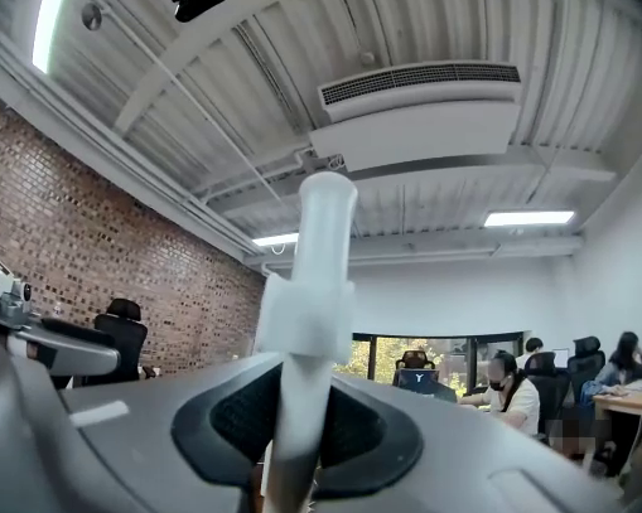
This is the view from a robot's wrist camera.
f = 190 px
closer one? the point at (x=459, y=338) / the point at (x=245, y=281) The point at (x=459, y=338).
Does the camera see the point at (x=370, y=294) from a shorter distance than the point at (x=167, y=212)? No.
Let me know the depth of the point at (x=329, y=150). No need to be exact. 5 feet.
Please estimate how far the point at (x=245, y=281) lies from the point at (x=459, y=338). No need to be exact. 13 feet.
